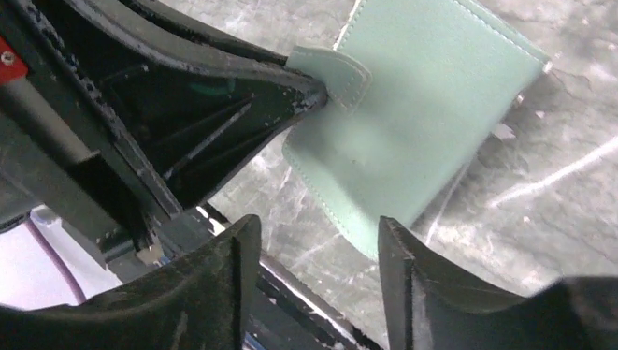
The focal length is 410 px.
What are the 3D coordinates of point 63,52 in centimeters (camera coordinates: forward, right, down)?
(9.7, -5.7, -2.8)

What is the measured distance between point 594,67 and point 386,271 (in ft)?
0.349

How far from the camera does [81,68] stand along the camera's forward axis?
0.103m

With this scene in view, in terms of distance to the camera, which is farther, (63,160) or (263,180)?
(263,180)

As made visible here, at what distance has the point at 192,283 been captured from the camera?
0.086 metres

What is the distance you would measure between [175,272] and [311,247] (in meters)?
0.142

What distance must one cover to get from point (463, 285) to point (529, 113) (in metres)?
0.105

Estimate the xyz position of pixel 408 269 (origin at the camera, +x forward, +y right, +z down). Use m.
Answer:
(0.090, 0.022, 0.021)

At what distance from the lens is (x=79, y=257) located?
37.7cm

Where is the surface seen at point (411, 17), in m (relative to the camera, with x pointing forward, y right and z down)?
(0.156, 0.040, -0.061)

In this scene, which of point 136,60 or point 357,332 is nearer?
point 136,60

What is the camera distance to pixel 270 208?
0.790ft

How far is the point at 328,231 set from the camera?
223 millimetres

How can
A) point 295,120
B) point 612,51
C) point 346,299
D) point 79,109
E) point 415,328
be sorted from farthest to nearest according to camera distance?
point 346,299, point 295,120, point 612,51, point 79,109, point 415,328

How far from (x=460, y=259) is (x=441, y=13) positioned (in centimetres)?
10.8

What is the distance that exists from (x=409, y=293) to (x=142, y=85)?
9.9 centimetres

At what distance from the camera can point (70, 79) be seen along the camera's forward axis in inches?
3.99

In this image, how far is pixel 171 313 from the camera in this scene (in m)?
0.070

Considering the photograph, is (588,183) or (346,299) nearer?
(588,183)

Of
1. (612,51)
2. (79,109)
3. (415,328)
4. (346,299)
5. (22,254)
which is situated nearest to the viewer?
(415,328)

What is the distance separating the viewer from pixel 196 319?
8.1cm

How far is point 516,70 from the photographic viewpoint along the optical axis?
0.439 feet

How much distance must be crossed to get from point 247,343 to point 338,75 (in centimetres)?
19.4
